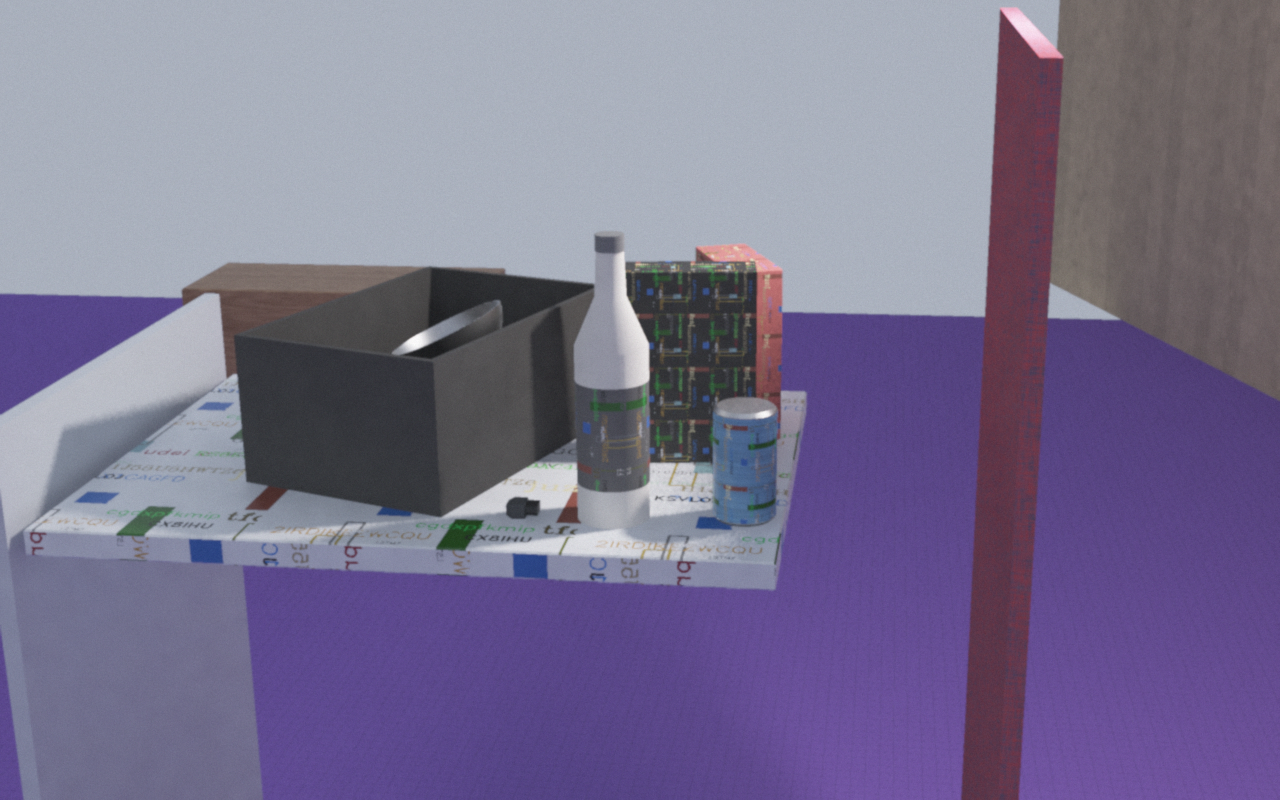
[request] 14 ft — is the plug at column 522, row 507 closer than that to the camera? Answer yes or no.
[reply] Yes
[request] Which has the lower depth value, point column 862, row 657 or the bottle at column 612, row 400?
[reply] Between point column 862, row 657 and the bottle at column 612, row 400, the one more in the foreground is the bottle at column 612, row 400.
[request] What's the depth of the box at column 694, row 347 in this frame?
[reply] Along the camera's viewing axis, the box at column 694, row 347 is 6.2 ft out.
[request] Looking at this photo, what's the depth of the can at column 744, row 461?
[reply] From where the picture was taken, the can at column 744, row 461 is about 5.6 ft away.
[request] In the actual world, the plug at column 522, row 507 is how far from the can at column 744, row 461?
[reply] The straight-line distance between the plug at column 522, row 507 and the can at column 744, row 461 is 0.8 ft.
[request] What is the true 3D distance from the box at column 694, row 347 to the bottle at column 612, row 400?
[reply] In the real scene, the box at column 694, row 347 and the bottle at column 612, row 400 are separated by 0.7 ft, point to point.
[request] Which is nearer to the camera, would you say: point column 1126, row 7 or point column 828, row 777?
[reply] Depth-wise, of point column 1126, row 7 and point column 828, row 777, the nearer is point column 828, row 777.
[request] farther from camera: point column 1083, row 757 or point column 386, row 271?
[reply] Of the two, point column 1083, row 757 and point column 386, row 271, the farther is point column 386, row 271.
